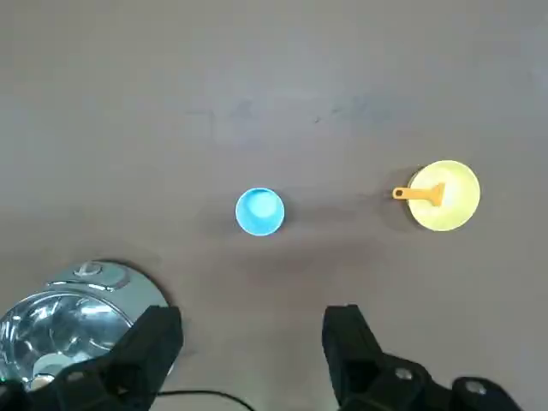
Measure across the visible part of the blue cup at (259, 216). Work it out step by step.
True span ≈ 8.4 cm
Edges: (259, 187), (259, 235)
Span in pixels = 235 − 187 = 48 px
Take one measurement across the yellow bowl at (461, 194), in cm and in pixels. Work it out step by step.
True span ≈ 11.9 cm
Edges: (443, 160), (443, 230)
Span in pixels = 230 − 160 = 70 px
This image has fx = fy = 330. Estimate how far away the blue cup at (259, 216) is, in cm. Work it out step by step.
Depth = focal length × true span ÷ span in pixels = 330 × 8.4 ÷ 48 = 57.8 cm
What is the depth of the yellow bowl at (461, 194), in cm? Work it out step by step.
Depth = focal length × true span ÷ span in pixels = 330 × 11.9 ÷ 70 = 56.1 cm
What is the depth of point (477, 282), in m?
0.62
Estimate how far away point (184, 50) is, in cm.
55.5
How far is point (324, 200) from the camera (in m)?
0.60
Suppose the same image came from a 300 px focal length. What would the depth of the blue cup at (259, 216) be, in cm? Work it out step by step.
Depth = focal length × true span ÷ span in pixels = 300 × 8.4 ÷ 48 = 52.5 cm
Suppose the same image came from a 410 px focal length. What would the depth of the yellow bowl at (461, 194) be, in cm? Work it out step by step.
Depth = focal length × true span ÷ span in pixels = 410 × 11.9 ÷ 70 = 69.7 cm
